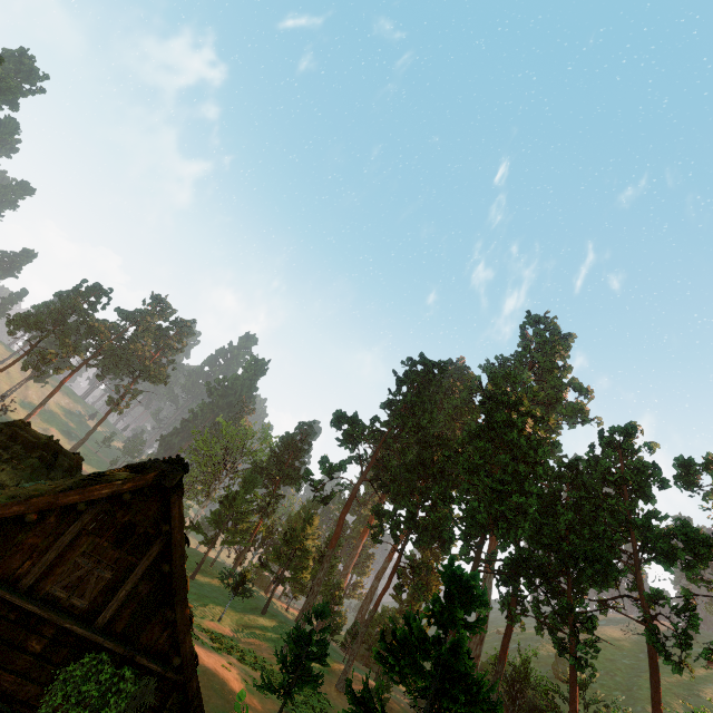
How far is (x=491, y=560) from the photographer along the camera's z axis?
30703 mm

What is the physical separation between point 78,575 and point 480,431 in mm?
29764

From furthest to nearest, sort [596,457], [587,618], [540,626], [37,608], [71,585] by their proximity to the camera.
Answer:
[596,457]
[540,626]
[587,618]
[71,585]
[37,608]

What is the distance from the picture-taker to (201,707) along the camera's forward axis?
382 inches

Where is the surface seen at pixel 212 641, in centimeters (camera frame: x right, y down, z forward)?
(-1103, 2177, 2727)

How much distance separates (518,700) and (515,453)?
917 inches

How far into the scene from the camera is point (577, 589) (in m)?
27.5

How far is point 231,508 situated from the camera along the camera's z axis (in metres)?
45.5

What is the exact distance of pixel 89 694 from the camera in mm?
8672

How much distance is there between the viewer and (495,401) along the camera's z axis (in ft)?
118

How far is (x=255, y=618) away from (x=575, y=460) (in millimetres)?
34869

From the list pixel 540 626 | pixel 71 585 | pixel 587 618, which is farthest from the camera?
pixel 540 626

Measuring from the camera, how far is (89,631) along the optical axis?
8969 millimetres

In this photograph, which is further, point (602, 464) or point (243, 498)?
point (243, 498)

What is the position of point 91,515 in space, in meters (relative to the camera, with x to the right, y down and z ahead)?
(-7.24, 4.34, 9.75)

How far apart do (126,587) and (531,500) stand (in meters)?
28.3

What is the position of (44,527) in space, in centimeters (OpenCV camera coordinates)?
(-812, 444, 927)

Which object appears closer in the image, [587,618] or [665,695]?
[587,618]

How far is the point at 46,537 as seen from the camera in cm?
924

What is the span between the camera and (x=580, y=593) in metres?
28.2

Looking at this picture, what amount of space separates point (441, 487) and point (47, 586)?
27.8 m

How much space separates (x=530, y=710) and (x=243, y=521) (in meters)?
35.7

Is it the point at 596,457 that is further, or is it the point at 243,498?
the point at 243,498
